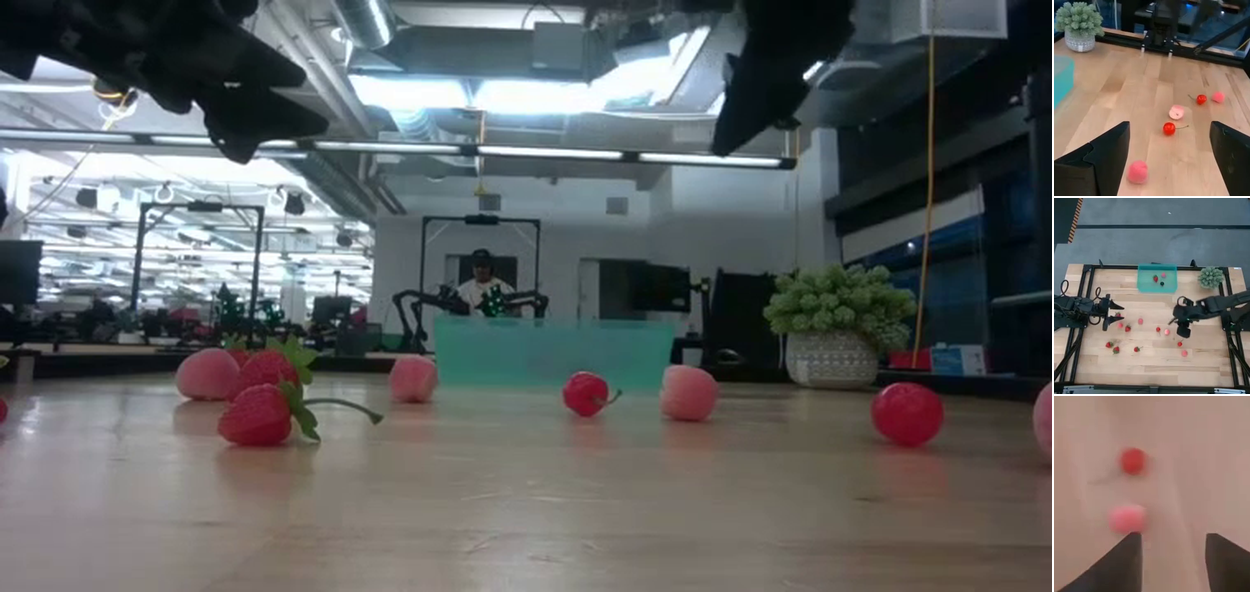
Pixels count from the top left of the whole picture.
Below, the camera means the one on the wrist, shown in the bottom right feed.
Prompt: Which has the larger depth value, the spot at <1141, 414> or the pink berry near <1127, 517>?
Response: the spot at <1141, 414>

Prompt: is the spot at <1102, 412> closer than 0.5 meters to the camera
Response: yes

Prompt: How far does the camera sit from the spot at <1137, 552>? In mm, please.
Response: about 87 millimeters

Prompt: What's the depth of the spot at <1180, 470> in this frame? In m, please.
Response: about 0.280 meters

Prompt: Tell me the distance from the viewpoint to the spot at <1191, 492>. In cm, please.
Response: about 27.5 centimeters

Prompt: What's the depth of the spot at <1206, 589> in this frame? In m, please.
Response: about 0.259 meters

